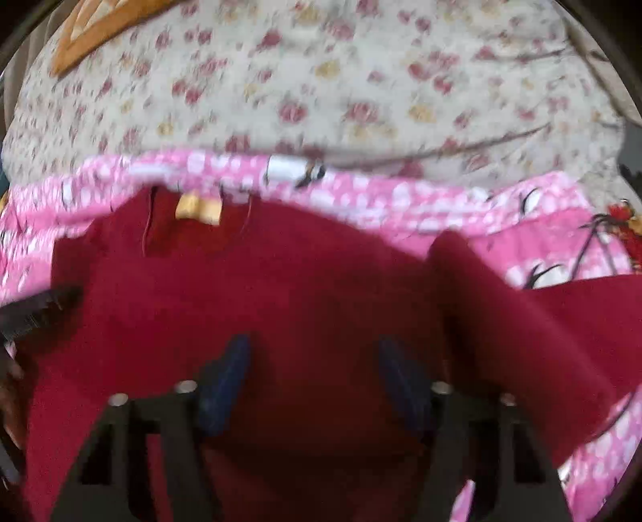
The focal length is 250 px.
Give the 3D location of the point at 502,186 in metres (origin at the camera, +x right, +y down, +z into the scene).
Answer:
(0.191, -0.087, 0.177)

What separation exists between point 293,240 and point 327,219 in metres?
0.036

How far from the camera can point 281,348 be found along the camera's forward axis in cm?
12.7

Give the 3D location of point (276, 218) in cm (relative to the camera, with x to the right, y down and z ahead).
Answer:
(-2.7, -4.5, 19.1)

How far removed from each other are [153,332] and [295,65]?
0.850 feet

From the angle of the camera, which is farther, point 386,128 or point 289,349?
point 386,128

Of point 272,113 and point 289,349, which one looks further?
point 272,113

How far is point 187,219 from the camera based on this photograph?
0.630 feet

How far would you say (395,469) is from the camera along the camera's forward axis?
0.257ft

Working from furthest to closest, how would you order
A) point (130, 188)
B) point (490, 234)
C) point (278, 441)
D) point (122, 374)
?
point (130, 188) > point (490, 234) > point (122, 374) > point (278, 441)

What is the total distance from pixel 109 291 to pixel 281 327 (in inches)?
5.83

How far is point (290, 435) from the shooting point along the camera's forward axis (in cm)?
9.2

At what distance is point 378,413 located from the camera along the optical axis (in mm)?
98

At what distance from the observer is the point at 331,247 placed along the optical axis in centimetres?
17.5

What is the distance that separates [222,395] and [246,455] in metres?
0.042

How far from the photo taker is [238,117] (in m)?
0.188

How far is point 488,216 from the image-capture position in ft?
0.575

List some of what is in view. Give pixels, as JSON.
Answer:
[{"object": "orange patterned cushion", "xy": [96, 24]}]
